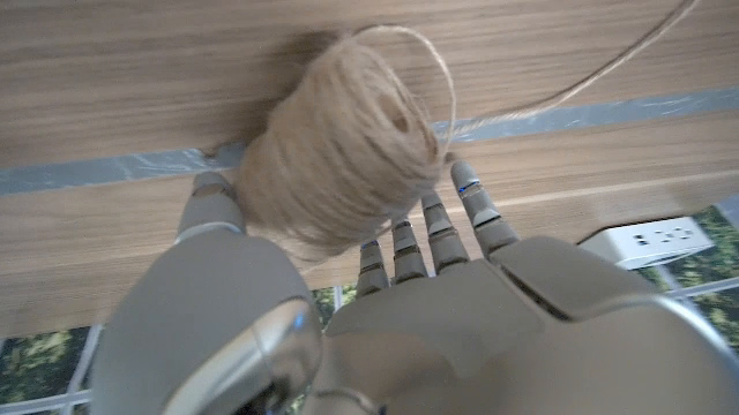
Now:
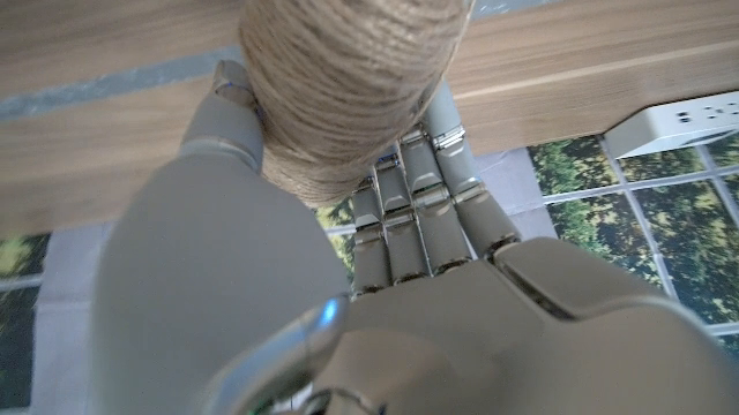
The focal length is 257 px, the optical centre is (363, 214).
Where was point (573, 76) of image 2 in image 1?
[539, 200]
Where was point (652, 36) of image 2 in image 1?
[606, 170]
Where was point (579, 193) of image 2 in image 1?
hidden
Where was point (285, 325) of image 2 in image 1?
moved
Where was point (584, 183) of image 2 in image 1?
hidden
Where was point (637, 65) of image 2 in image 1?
[595, 193]
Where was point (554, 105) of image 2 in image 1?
[524, 224]
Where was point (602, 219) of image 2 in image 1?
hidden
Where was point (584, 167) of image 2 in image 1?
hidden
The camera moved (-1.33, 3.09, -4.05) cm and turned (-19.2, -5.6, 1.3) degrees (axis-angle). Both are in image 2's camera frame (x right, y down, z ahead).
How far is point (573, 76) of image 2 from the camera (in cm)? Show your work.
Same point in image 1: (539, 200)
Lens distortion: small, but non-square pixels can throw off triangulation
Estimated depth ≈ 27.0 cm
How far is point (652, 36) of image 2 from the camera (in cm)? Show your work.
Same point in image 1: (606, 170)
Lens distortion: small, but non-square pixels can throw off triangulation
Estimated depth ≈ 23.4 cm
